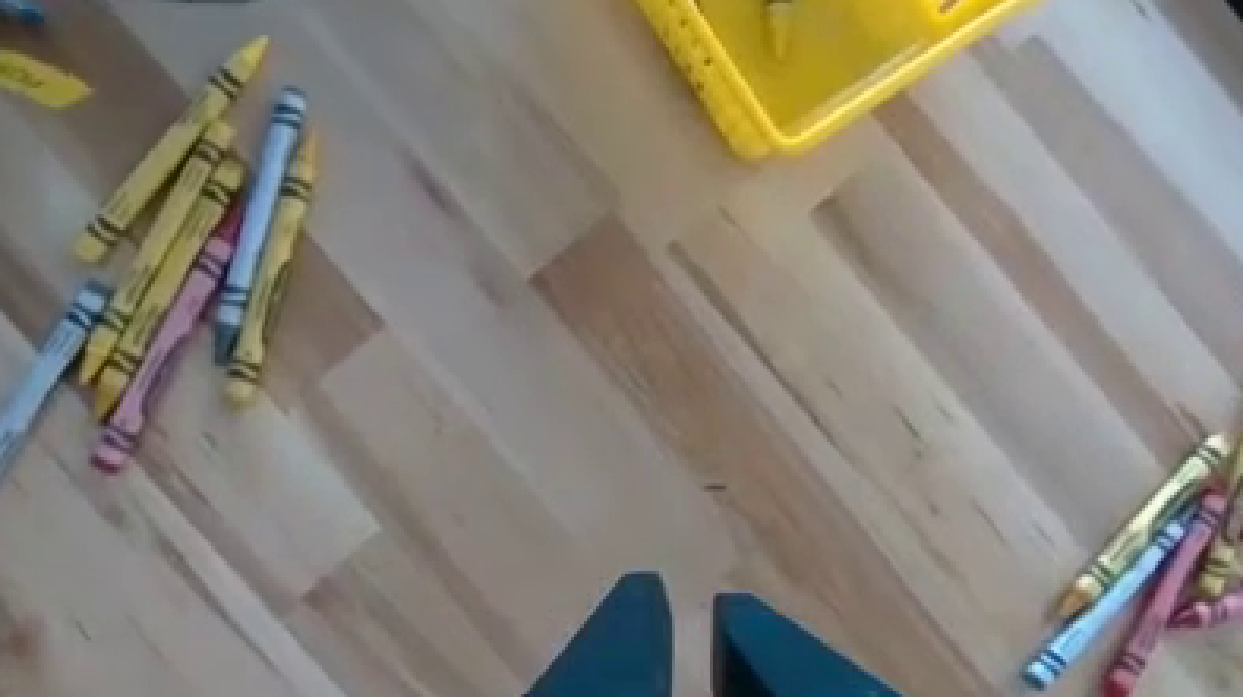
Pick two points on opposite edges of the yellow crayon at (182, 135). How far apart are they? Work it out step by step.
Real span ≈ 9.1 cm
Edges: (83, 258), (262, 38)
Span in the image = √((262 − 83)² + (258 − 38)²) = 284 px
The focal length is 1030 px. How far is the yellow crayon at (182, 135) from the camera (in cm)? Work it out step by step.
Distance from the camera = focal length × real span ÷ span in the image = 1030 × 9.1 ÷ 284 = 33.0 cm
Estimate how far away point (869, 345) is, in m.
0.359
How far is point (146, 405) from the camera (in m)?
0.320
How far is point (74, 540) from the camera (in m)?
0.318
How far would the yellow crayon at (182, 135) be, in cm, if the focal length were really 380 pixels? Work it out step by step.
Distance from the camera = focal length × real span ÷ span in the image = 380 × 9.1 ÷ 284 = 12.2 cm
